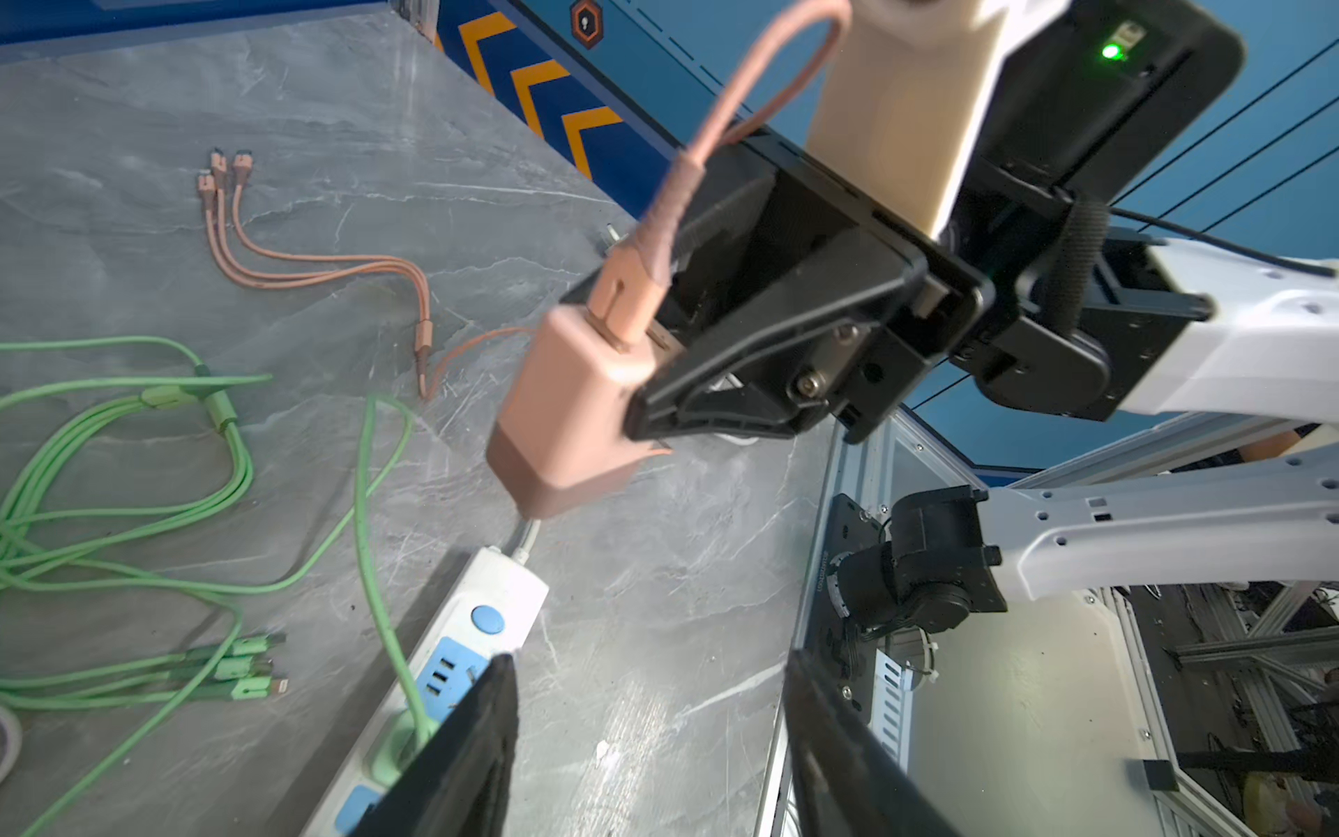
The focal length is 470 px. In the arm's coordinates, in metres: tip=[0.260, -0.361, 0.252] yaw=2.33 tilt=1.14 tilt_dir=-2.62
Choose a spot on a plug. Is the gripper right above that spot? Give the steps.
Plug: pixel (572, 405)
Going straight down, the gripper lands at: (457, 738)
Gap right in the picture ≈ -0.024 m (measured parallel to the ground, though from here the point appears right of the landing spot)
Gap up in the picture ≈ 0.049 m
Picture right, in the arm's axes = (cos(yaw), sin(yaw)) = (cos(2.33), sin(2.33)) = (-0.688, 0.725)
Picture up, in the arm's axes = (-sin(yaw), cos(yaw)) = (-0.725, -0.688)
Move = gap right · picture right + gap up · picture up = -0.024 · (-0.688, 0.725) + 0.049 · (-0.725, -0.688) = (-0.019, -0.051) m
New position = tip + move = (0.260, -0.361) + (-0.019, -0.051) = (0.241, -0.412) m
Length of the move = √((-0.019)² + (-0.051)²) = 0.054 m
Lined up (within 0.02 m)? 0.054 ≥ 0.02, so no
